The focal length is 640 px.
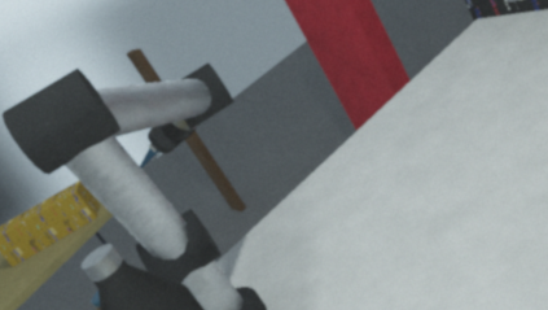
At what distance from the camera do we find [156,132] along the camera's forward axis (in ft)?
3.776

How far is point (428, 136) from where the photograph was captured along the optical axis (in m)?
1.119

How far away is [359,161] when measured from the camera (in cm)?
118.0

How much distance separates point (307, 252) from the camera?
1.016 metres

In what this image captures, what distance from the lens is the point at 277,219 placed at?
1158mm
